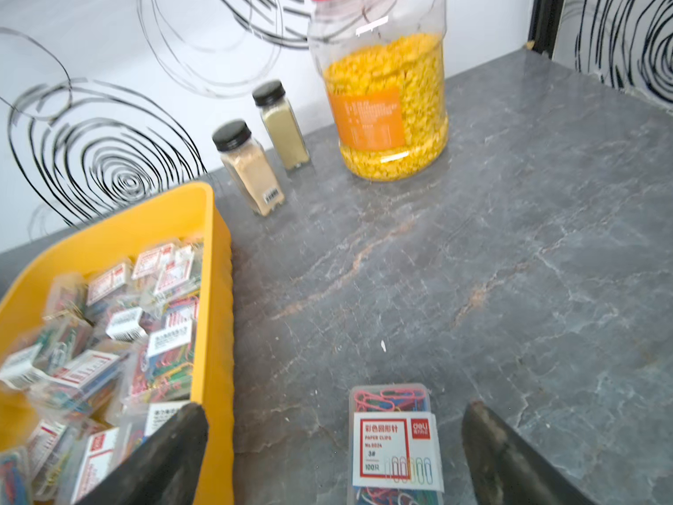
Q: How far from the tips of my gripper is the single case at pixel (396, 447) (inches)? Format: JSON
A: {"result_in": 4}
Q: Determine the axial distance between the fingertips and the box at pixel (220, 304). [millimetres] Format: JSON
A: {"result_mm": 151}
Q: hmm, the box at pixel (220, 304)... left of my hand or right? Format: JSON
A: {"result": "left"}
